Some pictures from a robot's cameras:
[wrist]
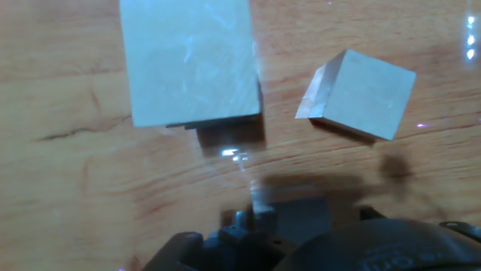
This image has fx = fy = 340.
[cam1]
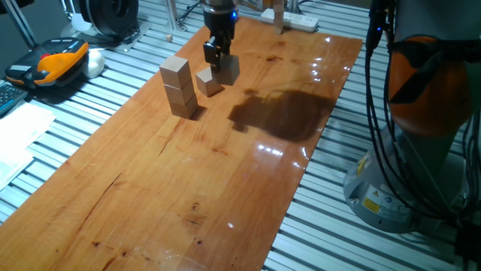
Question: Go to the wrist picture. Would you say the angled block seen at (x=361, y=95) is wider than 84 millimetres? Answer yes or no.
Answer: No.

